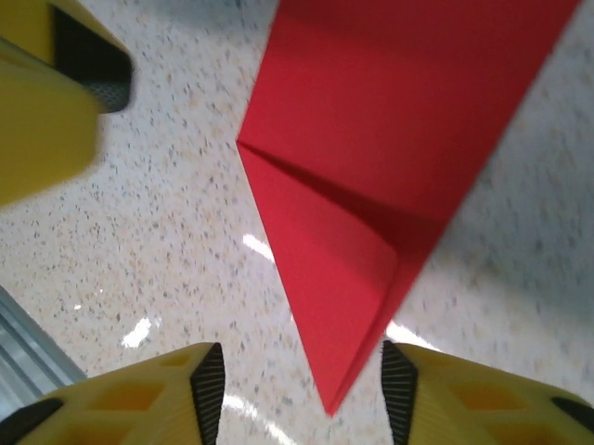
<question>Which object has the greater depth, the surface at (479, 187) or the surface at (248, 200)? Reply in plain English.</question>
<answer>The surface at (248, 200) is the farther one.</answer>
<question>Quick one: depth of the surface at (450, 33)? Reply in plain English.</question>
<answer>Somewhere near 0.122 m.</answer>
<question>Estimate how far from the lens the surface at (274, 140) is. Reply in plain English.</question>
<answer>0.159 m, roughly.</answer>
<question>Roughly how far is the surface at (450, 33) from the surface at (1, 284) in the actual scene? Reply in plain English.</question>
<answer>About 0.367 m, straight-line.</answer>
